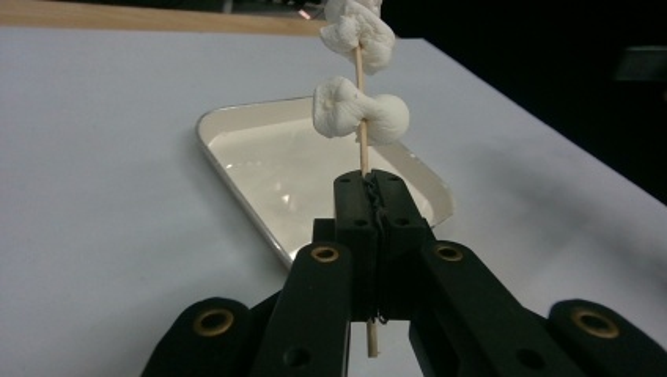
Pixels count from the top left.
Looking at this photo, what's the depth of the point at 381,217 in inches? Just the number.
=> 3.3
Please give distance of the wooden skewer @ 362,118 from the point at 247,73. Use inches. Just the number.
=> 10.1
Between the point at 379,167 and the point at 403,66, how far is it in inches? Just the number.
=> 9.8
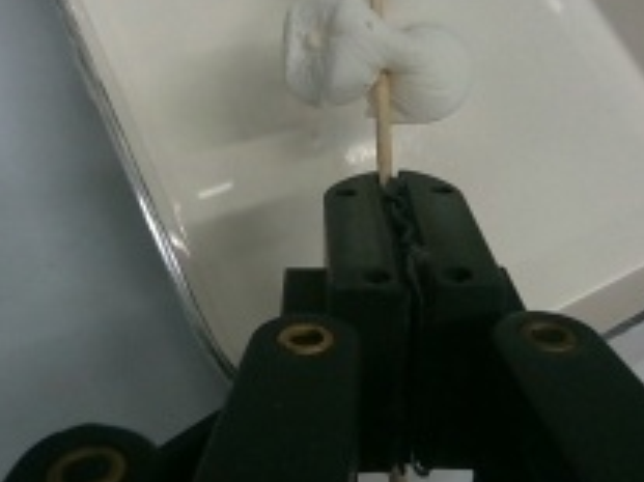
Looking at this photo, what's the depth of the point at 17,20 in inches? Just the number.
=> 5.2
Please give distance of the point at 577,284 from the point at 542,331. Use inches. Just the number.
=> 3.1
Between the point at 294,412 and the skewer @ 381,129, how far is it in inches? Just the number.
=> 2.2
